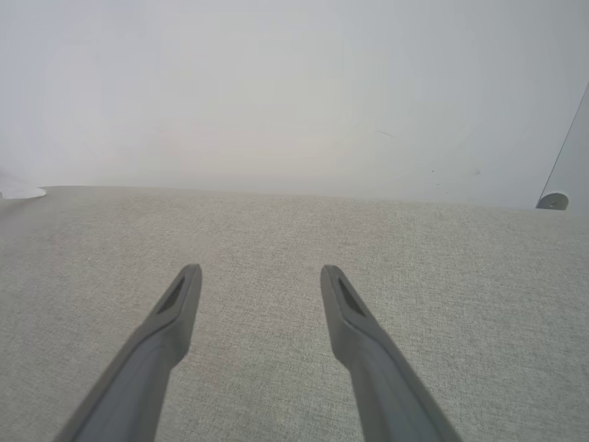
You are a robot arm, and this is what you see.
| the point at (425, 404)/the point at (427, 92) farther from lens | The point at (427, 92). |
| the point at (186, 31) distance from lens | 479mm. |
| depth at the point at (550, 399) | 162mm. |
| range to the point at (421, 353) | 185mm. |
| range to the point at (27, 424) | 153mm. |
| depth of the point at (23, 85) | 593mm. |
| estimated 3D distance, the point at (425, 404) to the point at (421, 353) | 139mm. |
